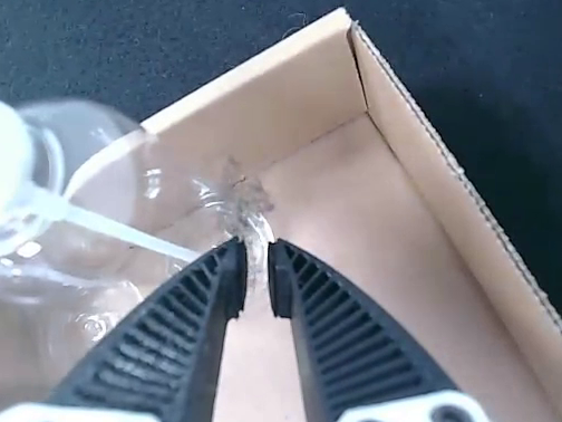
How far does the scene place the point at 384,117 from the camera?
14.6cm

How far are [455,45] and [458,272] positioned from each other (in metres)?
0.074

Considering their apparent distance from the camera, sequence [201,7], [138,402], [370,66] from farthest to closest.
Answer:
[201,7], [370,66], [138,402]

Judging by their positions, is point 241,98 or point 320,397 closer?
point 320,397

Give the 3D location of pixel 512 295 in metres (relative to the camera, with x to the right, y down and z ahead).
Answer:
(0.053, 0.019, 0.117)

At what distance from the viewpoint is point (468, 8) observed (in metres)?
0.163

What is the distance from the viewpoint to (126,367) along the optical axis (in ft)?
0.292

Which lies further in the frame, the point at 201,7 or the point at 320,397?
the point at 201,7

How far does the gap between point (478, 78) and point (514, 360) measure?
0.085 m

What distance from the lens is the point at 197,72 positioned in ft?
0.621

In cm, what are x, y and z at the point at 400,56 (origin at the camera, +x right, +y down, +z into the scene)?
(4.0, -5.2, 16.7)

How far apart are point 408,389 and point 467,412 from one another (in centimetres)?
1.0

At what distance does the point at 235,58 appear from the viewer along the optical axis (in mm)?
186

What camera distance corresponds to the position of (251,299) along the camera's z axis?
164mm

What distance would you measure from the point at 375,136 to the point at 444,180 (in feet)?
0.151

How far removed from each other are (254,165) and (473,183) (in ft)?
0.228

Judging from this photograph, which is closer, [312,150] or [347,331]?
[347,331]

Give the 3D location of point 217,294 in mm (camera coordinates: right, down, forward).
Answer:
(-13, 18, 109)

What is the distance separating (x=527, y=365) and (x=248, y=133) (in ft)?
0.332

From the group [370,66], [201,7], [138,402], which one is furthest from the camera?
[201,7]

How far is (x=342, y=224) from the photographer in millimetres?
160

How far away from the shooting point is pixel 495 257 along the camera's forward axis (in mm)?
112

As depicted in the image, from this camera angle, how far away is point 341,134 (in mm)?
165
